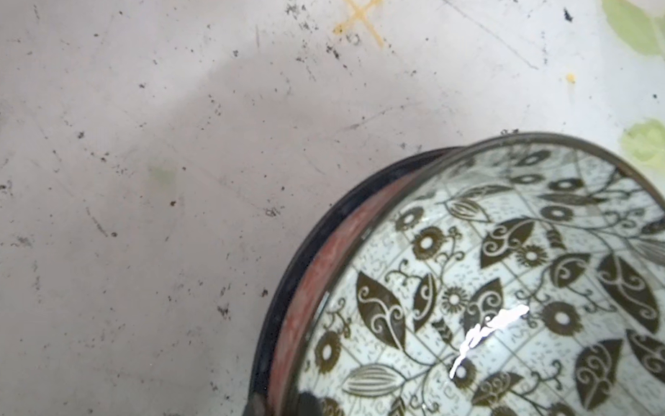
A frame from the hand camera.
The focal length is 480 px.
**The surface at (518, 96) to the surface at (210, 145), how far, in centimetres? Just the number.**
12.8

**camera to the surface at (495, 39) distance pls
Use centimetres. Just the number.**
20.4

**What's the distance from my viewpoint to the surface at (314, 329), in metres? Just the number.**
0.091

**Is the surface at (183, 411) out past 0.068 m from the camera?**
yes

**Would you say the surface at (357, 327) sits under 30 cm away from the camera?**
yes

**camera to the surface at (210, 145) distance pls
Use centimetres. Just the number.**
16.4

